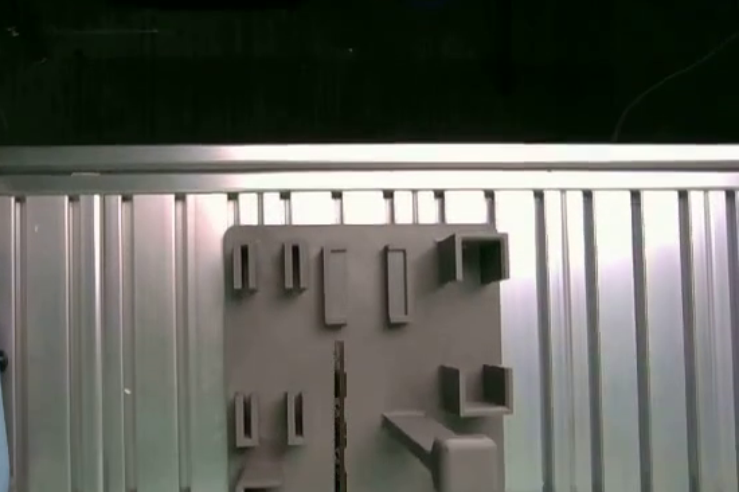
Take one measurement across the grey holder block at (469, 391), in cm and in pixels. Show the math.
True size ~ 4.9 cm
Edge pixels: (441, 392), (511, 390)
Size in the image = sqrt((511 - 441)**2 + (392 - 390)**2) = 70 px
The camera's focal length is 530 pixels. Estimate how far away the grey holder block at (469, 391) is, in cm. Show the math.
Distance from the camera = focal length * true size / size in the image = 530 * 4.9 / 70 = 37.1 cm
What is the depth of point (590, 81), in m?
1.267
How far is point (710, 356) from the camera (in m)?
0.418
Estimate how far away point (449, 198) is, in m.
0.411
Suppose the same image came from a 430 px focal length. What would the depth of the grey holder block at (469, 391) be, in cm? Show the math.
Distance from the camera = focal length * true size / size in the image = 430 * 4.9 / 70 = 30.1 cm
